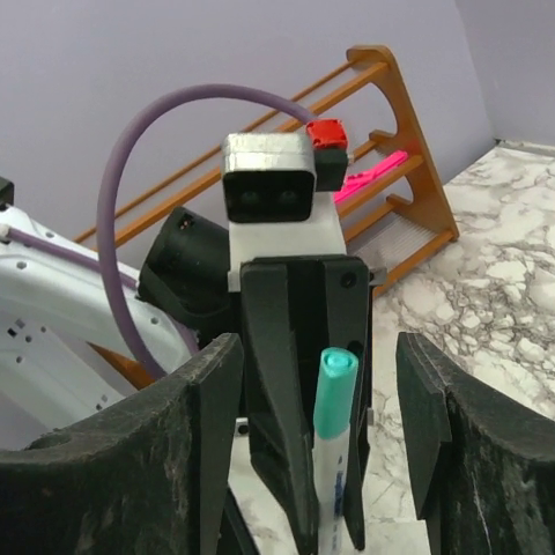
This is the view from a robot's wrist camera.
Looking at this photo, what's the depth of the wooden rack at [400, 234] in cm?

84.5 centimetres.

